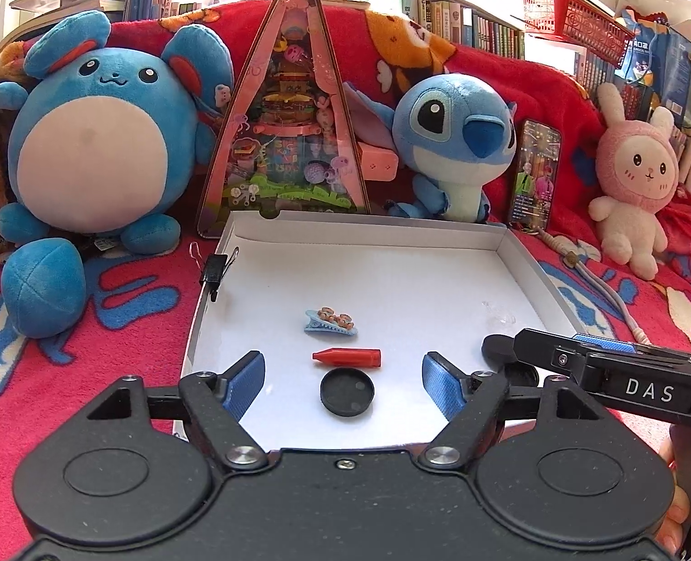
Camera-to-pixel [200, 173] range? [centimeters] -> 29.8 centimeters
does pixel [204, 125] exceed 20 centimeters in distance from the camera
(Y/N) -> Y
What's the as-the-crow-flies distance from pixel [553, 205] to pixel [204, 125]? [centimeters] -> 49.0 centimeters
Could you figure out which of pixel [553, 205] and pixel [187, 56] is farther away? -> Pixel [553, 205]
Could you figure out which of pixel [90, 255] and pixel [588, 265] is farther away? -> Pixel [588, 265]
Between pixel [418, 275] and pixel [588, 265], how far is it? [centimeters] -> 27.7 centimeters
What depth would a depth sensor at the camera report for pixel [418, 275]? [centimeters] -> 31.4 centimeters
